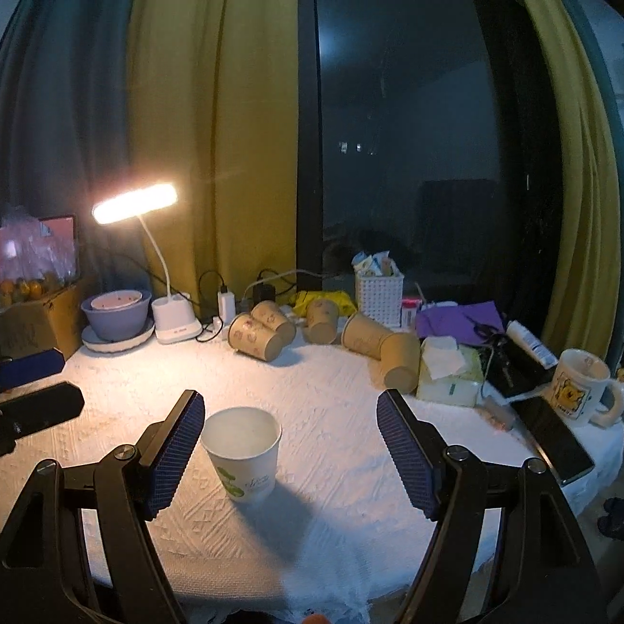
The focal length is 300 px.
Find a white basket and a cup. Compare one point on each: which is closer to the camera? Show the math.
White basket: at (378, 295), depth ≈ 61.0 cm
Cup: at (240, 438), depth ≈ 26.9 cm
Compare the depths: 26.9 < 61.0
Answer: cup
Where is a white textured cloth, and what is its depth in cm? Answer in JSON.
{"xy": [338, 538], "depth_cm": 20.4}
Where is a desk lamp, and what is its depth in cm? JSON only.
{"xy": [175, 321], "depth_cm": 62.0}
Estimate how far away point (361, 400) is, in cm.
40.3
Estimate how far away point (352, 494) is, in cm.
25.2
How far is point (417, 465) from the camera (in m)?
0.071
